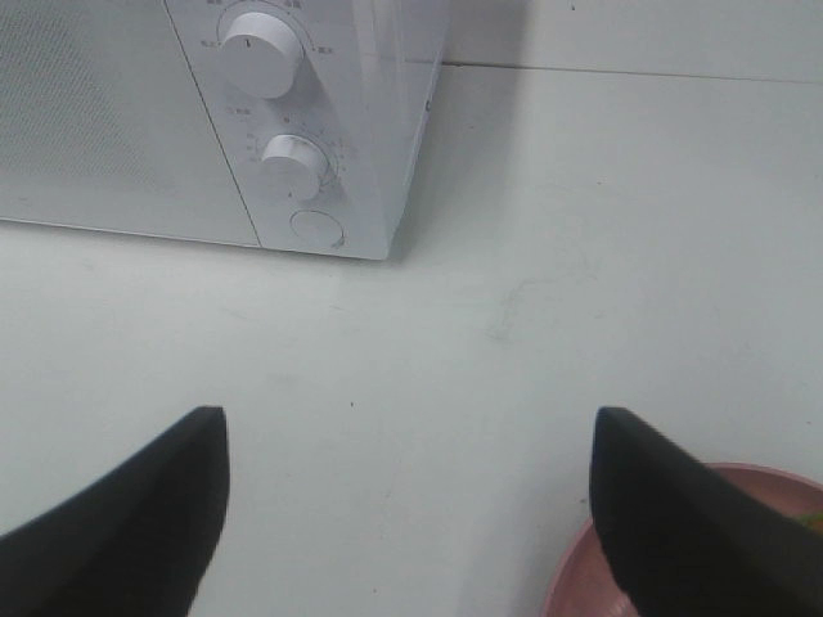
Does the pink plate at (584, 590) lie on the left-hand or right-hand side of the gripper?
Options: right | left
right
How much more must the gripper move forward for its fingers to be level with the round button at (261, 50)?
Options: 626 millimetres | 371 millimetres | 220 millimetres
220 millimetres
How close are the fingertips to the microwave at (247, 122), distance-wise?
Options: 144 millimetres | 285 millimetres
285 millimetres
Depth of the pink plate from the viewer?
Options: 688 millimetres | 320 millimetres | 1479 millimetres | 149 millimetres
320 millimetres
